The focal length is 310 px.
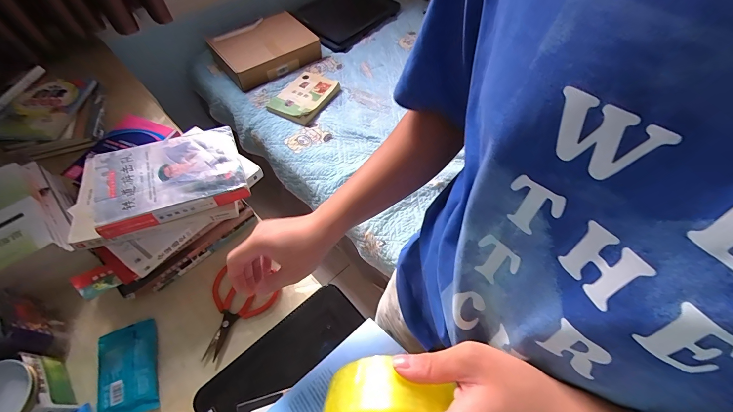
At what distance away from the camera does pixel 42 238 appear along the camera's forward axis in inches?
19.64

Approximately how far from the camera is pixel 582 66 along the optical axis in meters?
0.151

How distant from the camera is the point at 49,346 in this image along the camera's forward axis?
1.537 feet

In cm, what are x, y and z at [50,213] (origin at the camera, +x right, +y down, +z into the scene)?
(-55.1, 1.3, 54.4)

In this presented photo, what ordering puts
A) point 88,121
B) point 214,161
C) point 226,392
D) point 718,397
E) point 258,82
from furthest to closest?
point 258,82
point 88,121
point 214,161
point 226,392
point 718,397

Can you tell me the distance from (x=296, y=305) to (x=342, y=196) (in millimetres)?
248

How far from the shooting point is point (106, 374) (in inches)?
18.29

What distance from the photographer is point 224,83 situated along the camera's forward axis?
1.182m

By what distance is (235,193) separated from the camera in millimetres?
493

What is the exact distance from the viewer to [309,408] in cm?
37.1

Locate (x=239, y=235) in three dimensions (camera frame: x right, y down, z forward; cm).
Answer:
(-24.6, 5.8, 60.6)

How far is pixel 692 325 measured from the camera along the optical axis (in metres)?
0.137

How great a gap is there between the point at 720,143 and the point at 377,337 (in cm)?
37.9

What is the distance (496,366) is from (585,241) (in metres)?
0.096

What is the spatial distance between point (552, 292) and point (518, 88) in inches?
5.01

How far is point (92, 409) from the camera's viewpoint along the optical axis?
0.446 meters

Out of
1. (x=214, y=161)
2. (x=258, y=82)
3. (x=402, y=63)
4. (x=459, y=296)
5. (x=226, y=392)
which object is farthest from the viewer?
(x=402, y=63)

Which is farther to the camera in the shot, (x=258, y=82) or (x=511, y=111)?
(x=258, y=82)

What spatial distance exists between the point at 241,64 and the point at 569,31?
140.1cm

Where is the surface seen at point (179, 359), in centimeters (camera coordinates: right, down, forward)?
(-29.2, 23.9, 48.7)

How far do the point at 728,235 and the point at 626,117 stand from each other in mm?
62

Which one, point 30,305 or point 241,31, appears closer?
point 30,305

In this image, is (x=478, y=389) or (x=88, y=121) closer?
(x=478, y=389)
